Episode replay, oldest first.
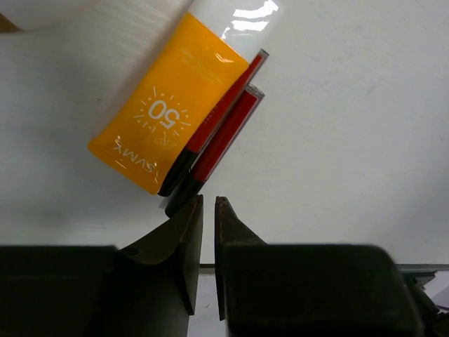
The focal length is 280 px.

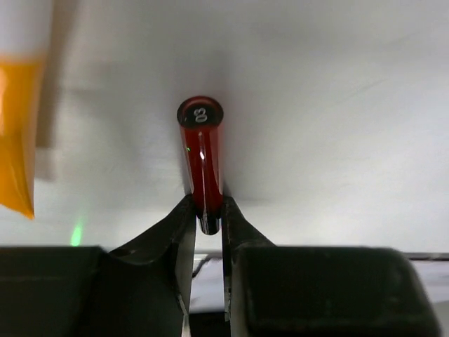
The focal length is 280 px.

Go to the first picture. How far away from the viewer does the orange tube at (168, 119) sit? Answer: 13.3 cm.
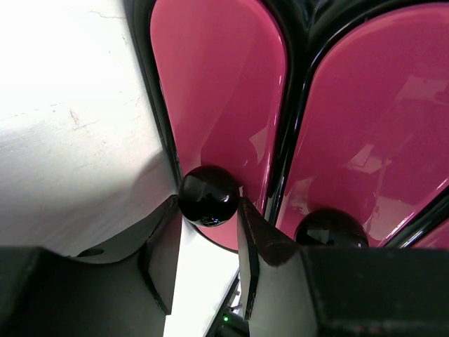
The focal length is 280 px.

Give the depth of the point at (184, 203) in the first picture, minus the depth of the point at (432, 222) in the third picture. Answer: 8.6 cm.
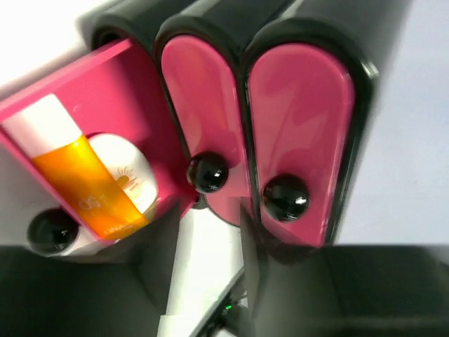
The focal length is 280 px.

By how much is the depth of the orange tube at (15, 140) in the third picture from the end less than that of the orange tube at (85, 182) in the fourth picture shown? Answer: 9.0 cm.
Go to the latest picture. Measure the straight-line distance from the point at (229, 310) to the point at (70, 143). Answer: 56.0 cm.
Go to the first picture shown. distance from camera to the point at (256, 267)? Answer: 3.3 cm.
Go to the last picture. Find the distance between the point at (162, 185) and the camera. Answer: 27.7 cm.
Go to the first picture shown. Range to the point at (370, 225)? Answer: 32.8 cm.
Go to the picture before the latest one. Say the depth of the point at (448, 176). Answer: 8.5 cm.
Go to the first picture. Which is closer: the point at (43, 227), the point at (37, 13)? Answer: The point at (37, 13).
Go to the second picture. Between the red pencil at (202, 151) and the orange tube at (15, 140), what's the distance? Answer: 5.6 cm.
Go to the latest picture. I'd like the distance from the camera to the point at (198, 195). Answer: 28.2 cm.
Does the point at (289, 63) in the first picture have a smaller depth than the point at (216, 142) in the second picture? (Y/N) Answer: N.
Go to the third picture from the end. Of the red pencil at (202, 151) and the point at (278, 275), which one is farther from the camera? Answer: The red pencil at (202, 151).
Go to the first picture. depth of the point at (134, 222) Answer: 20.3 cm.
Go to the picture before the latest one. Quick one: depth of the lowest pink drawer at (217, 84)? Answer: 9.8 cm.
